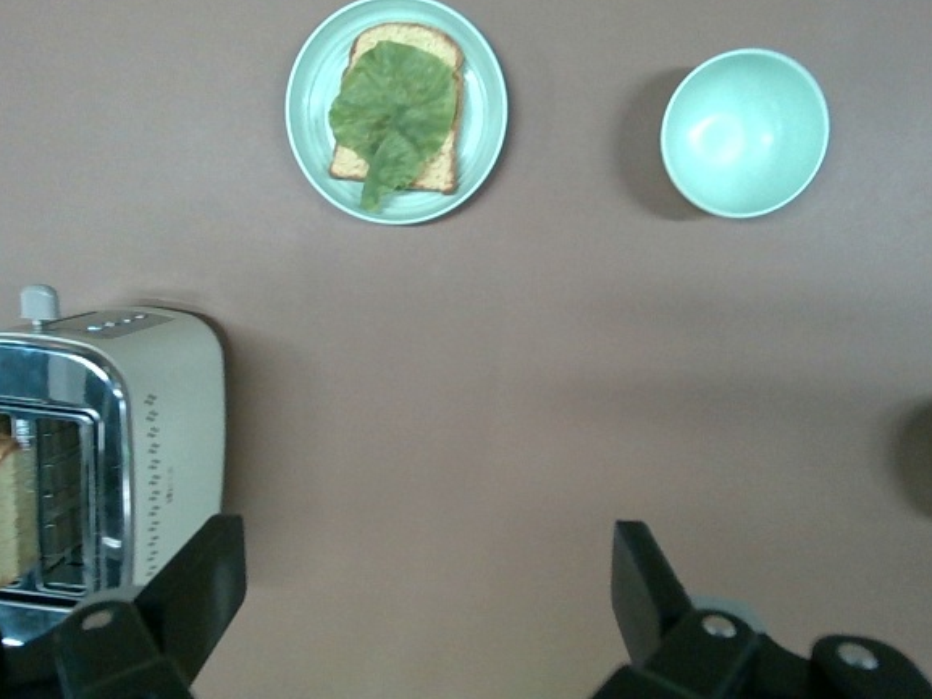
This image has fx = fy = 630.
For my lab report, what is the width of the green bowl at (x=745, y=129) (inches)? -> 5.3 in.
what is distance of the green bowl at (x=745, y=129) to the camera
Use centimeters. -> 55.2 cm.
